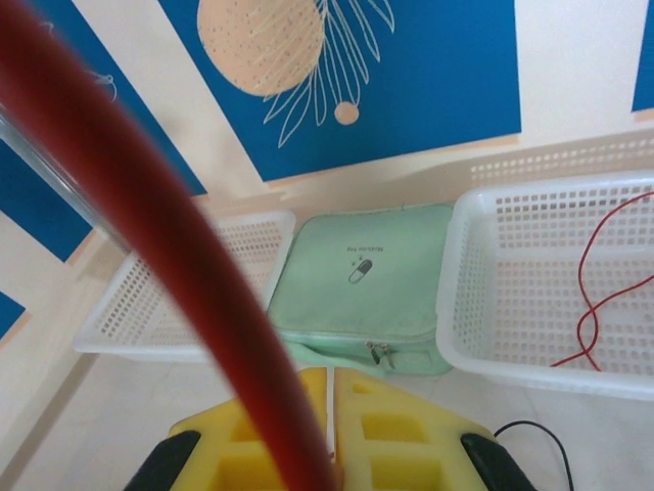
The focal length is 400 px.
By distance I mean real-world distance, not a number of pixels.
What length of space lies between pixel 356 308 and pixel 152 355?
352mm

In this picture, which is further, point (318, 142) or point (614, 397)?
point (318, 142)

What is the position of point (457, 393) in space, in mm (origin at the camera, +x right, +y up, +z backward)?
(153, -171, -462)

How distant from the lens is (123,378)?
68.2 cm

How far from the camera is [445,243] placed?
1.610ft

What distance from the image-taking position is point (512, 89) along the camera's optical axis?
507 millimetres

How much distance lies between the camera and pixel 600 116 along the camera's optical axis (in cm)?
50.7

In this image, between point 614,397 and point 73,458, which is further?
point 73,458

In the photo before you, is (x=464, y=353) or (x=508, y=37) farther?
(x=508, y=37)

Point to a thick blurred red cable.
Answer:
(154, 216)

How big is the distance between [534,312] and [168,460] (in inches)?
20.37

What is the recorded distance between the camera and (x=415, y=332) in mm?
436

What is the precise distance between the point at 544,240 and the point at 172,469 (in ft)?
1.882

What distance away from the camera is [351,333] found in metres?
0.468

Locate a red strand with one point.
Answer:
[593, 308]

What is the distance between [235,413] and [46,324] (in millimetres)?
847

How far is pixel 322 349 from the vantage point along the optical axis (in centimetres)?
50.1

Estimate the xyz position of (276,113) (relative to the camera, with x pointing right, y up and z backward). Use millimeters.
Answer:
(-73, 200, -606)

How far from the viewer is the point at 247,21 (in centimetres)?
51.6
